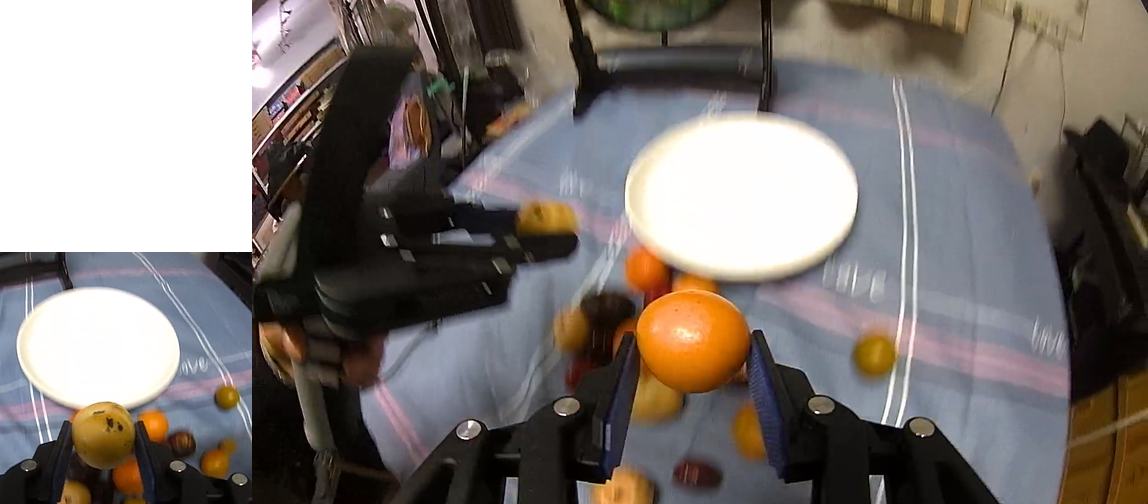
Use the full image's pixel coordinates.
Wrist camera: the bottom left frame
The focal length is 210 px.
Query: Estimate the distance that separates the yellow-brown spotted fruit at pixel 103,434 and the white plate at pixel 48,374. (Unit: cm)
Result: 21.7 centimeters
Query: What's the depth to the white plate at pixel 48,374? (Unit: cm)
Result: 28.9 centimeters
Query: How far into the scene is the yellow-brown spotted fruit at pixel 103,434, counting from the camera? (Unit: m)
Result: 0.099 meters
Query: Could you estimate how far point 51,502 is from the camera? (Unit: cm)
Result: 6.2 centimeters
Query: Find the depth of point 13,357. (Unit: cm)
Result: 30.6 centimeters
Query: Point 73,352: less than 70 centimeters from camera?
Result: yes
